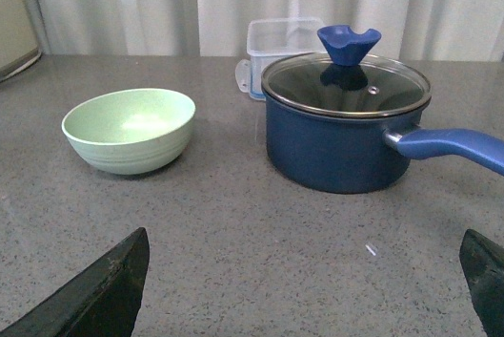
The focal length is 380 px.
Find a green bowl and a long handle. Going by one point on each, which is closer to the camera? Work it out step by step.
Green bowl: pixel (131, 128), depth ≈ 44.9 cm
Long handle: pixel (485, 162), depth ≈ 25.7 cm
Compare the depths: 25.7 < 44.9
Closer to the camera: long handle
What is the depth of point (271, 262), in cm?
29.4
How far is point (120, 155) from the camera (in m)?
0.354
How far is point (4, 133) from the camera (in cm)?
47.9
